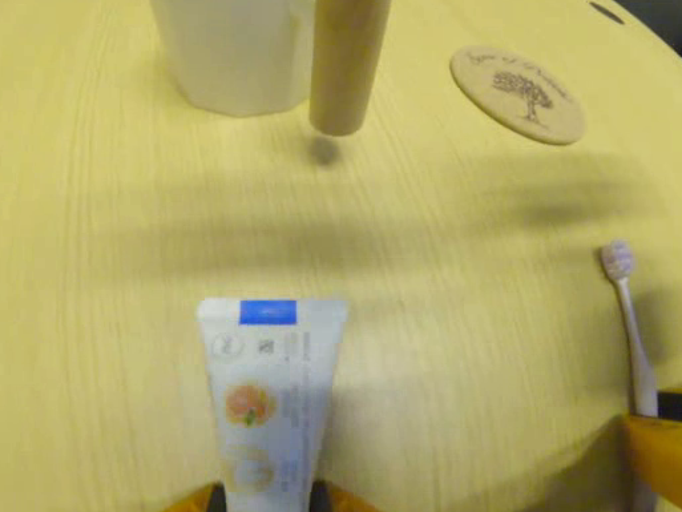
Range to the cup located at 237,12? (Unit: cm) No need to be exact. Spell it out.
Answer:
thirteen centimetres
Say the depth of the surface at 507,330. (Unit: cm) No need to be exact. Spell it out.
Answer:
sixteen centimetres
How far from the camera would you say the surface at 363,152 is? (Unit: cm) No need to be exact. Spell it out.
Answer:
nineteen centimetres
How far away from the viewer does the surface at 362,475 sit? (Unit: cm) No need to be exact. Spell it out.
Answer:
thirteen centimetres
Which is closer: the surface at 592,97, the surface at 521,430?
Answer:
the surface at 521,430
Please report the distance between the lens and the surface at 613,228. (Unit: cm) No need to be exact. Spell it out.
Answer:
twenty centimetres
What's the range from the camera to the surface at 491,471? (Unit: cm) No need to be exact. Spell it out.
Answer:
fourteen centimetres
